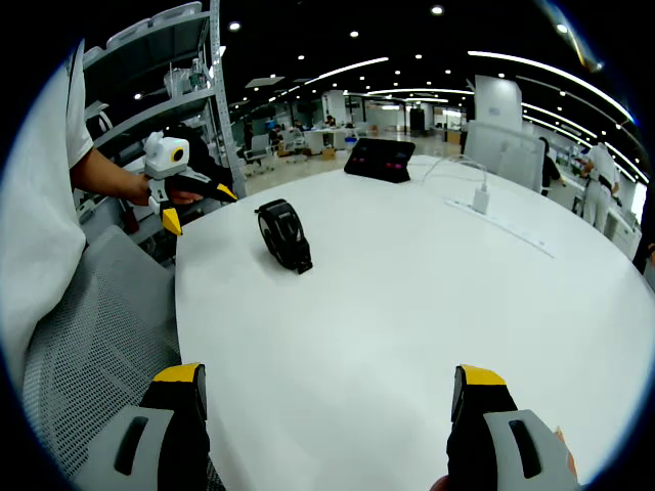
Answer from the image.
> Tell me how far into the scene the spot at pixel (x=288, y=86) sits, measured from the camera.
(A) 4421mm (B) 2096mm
A
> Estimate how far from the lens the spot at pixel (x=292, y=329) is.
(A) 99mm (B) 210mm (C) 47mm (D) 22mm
B
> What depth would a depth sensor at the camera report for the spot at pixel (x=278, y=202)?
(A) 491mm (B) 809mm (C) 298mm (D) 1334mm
C
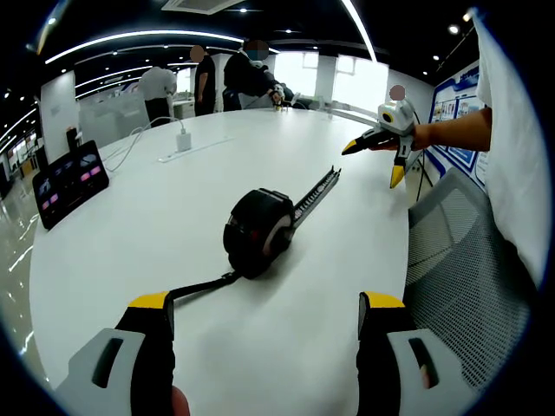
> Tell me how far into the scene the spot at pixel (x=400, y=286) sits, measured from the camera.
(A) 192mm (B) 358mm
A
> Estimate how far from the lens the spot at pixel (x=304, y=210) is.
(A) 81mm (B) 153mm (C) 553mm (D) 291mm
D
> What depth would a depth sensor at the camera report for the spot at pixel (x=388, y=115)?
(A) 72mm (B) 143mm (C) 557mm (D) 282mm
D
